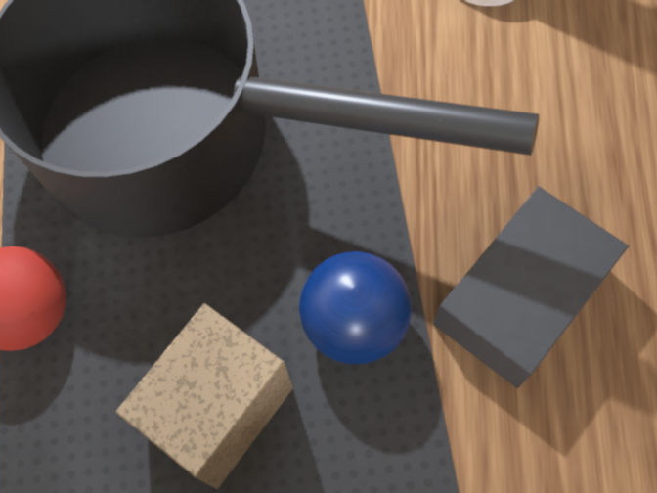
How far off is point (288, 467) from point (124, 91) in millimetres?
293

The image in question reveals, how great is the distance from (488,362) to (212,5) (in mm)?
296

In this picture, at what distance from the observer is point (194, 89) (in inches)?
22.00

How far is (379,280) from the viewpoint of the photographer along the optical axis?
43.7 centimetres

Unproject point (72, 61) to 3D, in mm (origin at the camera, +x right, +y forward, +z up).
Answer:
(-188, 558, 136)

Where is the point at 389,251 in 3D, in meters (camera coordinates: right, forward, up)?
(0.040, 0.511, -0.004)

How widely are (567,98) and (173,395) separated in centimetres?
34.3

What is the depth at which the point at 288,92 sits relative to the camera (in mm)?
442

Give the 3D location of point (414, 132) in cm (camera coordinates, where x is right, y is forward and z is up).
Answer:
(4.6, 42.3, 6.2)

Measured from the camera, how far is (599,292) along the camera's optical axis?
19.64 inches

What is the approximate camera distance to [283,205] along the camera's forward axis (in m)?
0.526

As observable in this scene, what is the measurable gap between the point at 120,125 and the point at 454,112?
10.06 inches

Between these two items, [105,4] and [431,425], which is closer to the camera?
[431,425]

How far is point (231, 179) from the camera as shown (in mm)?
505

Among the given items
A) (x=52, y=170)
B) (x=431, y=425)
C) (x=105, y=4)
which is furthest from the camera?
(x=105, y=4)

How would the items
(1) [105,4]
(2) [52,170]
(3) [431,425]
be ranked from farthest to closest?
(1) [105,4] > (3) [431,425] > (2) [52,170]

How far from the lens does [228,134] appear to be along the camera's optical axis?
461mm

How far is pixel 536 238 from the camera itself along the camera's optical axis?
0.470 m

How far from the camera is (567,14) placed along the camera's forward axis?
58.0 centimetres

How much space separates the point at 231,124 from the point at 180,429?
0.179 meters

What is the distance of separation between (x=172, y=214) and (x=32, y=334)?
0.113m

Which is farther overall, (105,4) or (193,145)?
(105,4)
